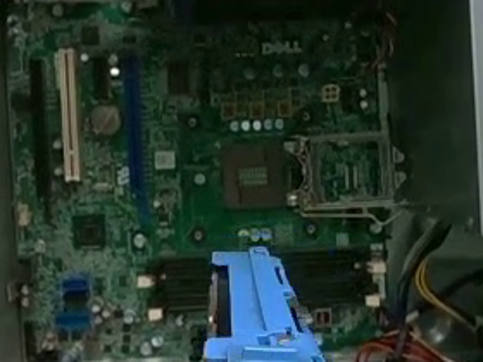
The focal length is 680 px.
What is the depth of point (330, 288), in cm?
45.0
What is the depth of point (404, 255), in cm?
46.3
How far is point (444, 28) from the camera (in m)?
0.345
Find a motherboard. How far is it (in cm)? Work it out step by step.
Location: (183, 133)
Endpoints: (14, 181), (397, 169)
Apparent span = √((397 - 14)² + (181 - 169)²) = 383 px
True span ≈ 24.8 cm
Depth = focal length · true span / apparent span = 680 · 24.8 / 383 = 44.0 cm
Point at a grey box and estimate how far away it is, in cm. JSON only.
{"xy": [459, 118], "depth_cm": 33.4}
